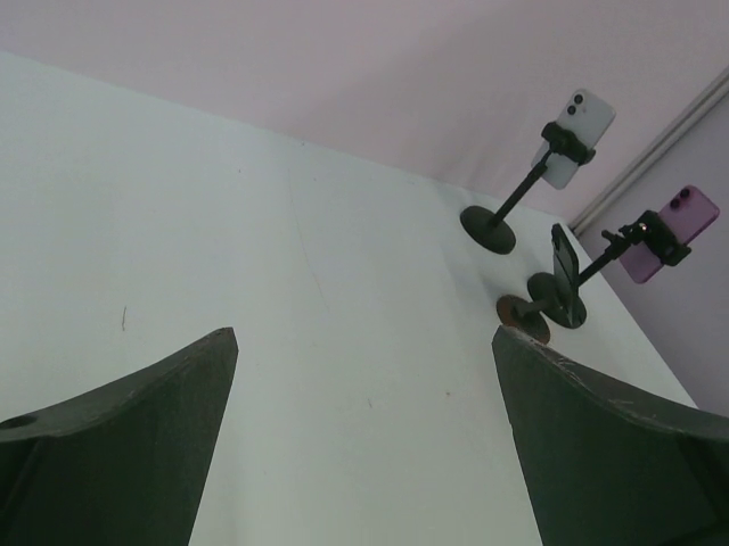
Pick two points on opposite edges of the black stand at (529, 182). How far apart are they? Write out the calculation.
Physical size ~ 22.1 cm
Opposite edges: (477, 242), (572, 133)
Size in the image = sqrt((572 - 477)**2 + (242 - 133)**2) = 145 px
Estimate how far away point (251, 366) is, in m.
0.41
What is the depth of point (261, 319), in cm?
44.9
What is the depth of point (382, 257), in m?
0.61
